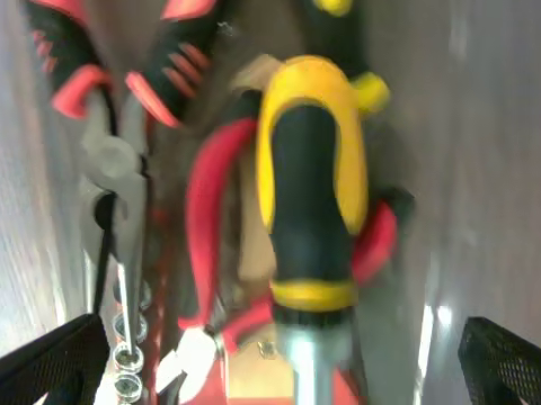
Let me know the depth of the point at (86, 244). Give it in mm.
The camera is 115 millimeters from the point at (86, 244).
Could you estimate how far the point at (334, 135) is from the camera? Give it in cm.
The camera is 10.1 centimeters from the point at (334, 135).
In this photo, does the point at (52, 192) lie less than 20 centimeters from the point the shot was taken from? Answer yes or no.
Yes.
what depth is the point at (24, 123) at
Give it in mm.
Approximately 144 millimeters.
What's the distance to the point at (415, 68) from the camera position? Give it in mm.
The depth is 134 millimeters.
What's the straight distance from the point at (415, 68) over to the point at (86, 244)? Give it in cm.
I get 12.9 centimeters.
